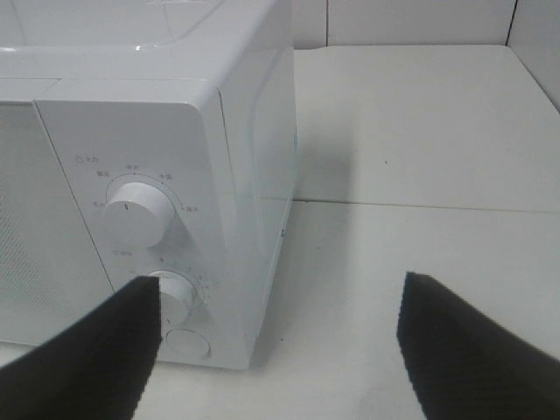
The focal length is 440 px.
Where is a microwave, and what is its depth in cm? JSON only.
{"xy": [149, 111], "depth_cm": 22.8}
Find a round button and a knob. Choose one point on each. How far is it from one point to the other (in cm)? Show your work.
Round button: at (185, 341), depth: about 34.2 cm
Knob: at (138, 214), depth: about 24.7 cm
Gap in the image plane: about 10.4 cm
Depth gap = 34.2 - 24.7 = 9.5 cm
Straight-line distance = sqrt(gap in the image plane^2 + depth gap^2) = sqrt(10.4^2 + 9.5^2) = 14.1 cm
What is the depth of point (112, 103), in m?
0.23
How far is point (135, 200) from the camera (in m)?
0.24
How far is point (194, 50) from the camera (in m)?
0.29
